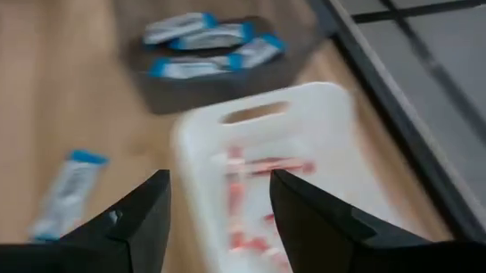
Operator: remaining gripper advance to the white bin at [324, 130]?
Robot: 141 mm.
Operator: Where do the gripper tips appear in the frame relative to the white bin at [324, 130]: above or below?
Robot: Below.
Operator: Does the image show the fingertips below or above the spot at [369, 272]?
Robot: Above.
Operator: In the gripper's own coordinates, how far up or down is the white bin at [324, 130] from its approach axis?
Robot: Down: 28 mm.
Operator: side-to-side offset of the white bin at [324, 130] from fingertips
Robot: Right: 96 mm.
